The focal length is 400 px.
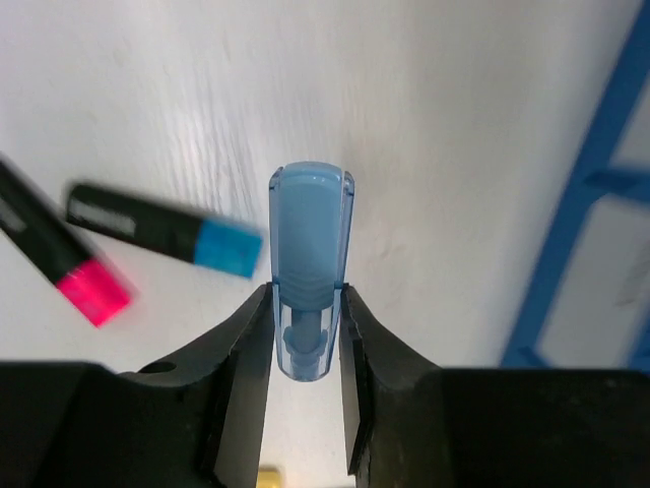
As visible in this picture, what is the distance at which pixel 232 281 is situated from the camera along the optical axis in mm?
241

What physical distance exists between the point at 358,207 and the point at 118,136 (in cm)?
13.7

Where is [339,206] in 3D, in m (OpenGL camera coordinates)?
(0.005, 0.015, -0.135)

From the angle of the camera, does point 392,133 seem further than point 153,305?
No

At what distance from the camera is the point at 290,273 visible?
143 millimetres

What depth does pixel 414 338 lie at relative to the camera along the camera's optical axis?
0.845 ft

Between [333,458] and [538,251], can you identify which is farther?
[333,458]

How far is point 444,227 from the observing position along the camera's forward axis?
0.235 m

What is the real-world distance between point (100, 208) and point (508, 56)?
0.232 metres

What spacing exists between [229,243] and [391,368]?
6.39 inches

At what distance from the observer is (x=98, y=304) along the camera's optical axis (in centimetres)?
22.5

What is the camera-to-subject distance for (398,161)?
222mm

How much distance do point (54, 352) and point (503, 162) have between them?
0.299 meters

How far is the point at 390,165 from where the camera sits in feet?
0.731

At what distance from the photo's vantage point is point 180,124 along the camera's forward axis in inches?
8.37

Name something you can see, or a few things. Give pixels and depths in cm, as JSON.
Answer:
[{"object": "pale blue marker", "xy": [310, 254], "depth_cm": 14.0}]

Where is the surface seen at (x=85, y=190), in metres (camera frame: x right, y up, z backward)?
(-0.130, 0.032, -0.215)
